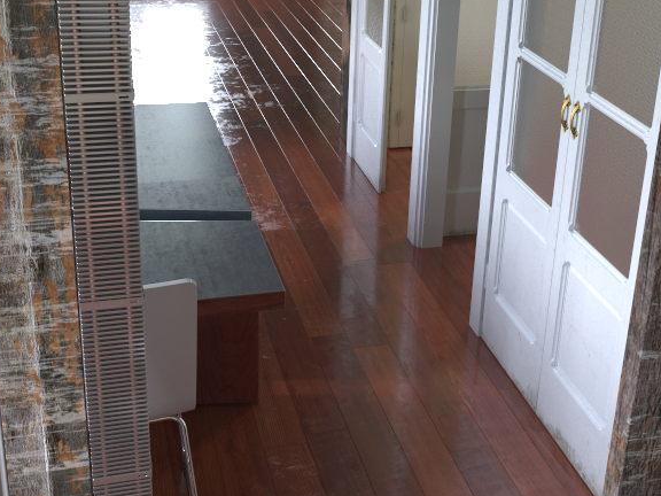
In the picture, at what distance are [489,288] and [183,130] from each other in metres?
1.35

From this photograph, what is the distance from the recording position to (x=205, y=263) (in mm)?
3021

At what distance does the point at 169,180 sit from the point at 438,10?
4.54ft

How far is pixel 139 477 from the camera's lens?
2.11 metres

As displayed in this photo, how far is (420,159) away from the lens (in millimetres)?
4473

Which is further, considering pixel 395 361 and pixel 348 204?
pixel 348 204

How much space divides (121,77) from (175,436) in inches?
72.9

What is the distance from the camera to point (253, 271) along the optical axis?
2.98m

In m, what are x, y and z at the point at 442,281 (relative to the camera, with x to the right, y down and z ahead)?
(0.48, 0.14, 4.35)

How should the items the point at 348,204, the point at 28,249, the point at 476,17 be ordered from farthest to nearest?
the point at 348,204 > the point at 476,17 > the point at 28,249

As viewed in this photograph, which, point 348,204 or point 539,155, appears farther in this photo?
point 348,204

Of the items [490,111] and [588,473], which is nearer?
[588,473]

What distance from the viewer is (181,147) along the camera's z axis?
3870 millimetres

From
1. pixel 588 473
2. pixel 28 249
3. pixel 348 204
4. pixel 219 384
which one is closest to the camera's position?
pixel 28 249

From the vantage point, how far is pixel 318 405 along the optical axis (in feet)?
11.6

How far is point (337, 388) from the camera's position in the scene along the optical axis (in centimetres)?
363

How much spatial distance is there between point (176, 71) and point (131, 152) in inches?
211

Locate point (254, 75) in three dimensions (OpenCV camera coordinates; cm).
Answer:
(-53, -119, 702)

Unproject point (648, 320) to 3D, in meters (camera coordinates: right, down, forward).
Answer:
(0.69, 0.16, 2.18)

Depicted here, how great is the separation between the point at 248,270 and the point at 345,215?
200 centimetres

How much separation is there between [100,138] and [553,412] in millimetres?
2058

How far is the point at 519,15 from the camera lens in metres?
3.32

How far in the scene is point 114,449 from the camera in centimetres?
207
